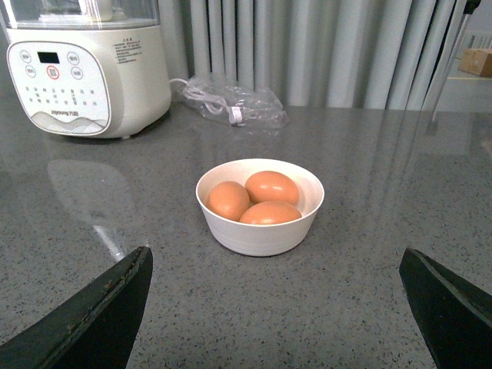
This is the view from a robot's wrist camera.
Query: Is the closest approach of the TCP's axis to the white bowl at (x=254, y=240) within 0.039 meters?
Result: no
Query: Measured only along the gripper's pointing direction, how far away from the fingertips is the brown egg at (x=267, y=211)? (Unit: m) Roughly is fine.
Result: 0.14
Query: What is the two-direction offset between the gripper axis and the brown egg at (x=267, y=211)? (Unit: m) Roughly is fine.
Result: right by 0.01, down by 0.08
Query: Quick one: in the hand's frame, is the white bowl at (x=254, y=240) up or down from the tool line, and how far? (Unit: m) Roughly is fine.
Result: down by 0.09
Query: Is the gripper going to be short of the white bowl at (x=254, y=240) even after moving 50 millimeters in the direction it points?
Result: yes
